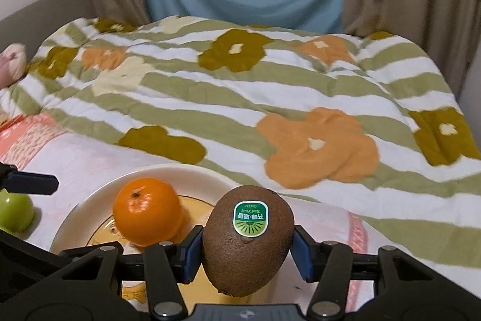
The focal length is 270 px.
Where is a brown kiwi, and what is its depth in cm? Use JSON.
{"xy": [239, 264], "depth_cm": 11.5}
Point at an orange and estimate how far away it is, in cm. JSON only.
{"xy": [147, 211], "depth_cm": 19.8}
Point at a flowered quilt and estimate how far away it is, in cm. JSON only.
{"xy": [359, 125], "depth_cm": 58.2}
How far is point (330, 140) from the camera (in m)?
0.565
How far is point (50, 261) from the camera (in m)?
0.106
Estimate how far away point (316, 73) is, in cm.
68.6
